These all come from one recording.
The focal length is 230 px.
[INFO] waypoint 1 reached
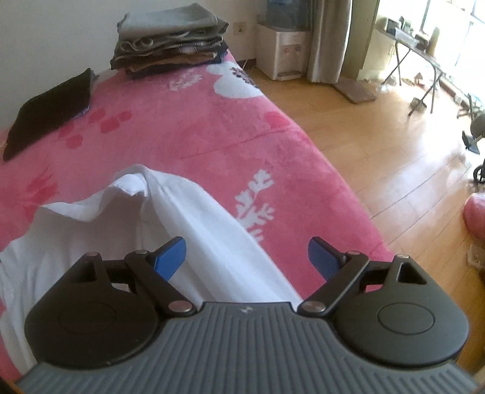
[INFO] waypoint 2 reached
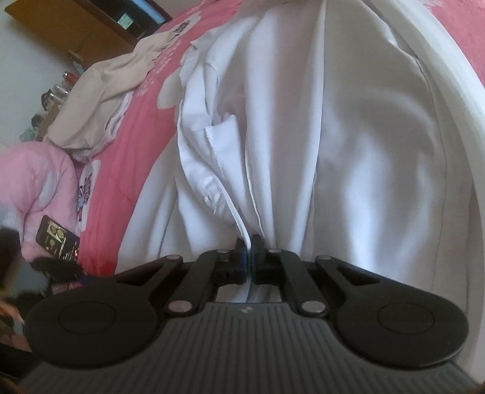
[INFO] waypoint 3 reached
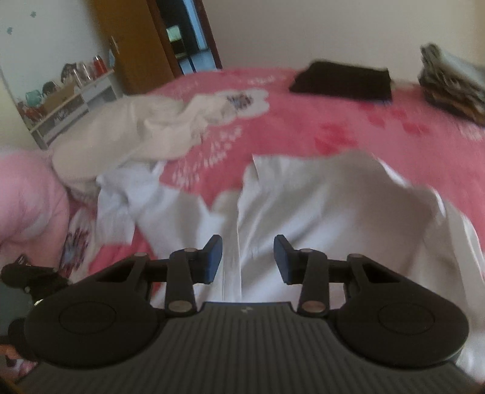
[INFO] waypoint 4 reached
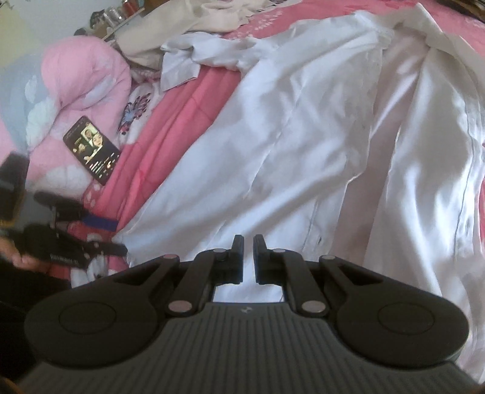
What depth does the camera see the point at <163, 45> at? Close to 0.438 meters.
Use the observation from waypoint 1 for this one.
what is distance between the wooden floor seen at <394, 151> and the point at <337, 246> Best guess: 1.160 meters.
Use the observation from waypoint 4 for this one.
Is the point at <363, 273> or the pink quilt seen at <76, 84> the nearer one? Closer: the point at <363, 273>
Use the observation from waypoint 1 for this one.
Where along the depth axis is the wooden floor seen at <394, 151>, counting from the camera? Around 1.076 meters.
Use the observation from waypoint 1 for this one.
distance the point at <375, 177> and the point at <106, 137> That's roughly 1.070 meters.
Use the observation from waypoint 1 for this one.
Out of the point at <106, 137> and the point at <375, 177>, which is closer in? I'd say the point at <106, 137>.
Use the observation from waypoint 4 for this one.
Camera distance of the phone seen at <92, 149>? Roughly 0.390 meters from the viewpoint.
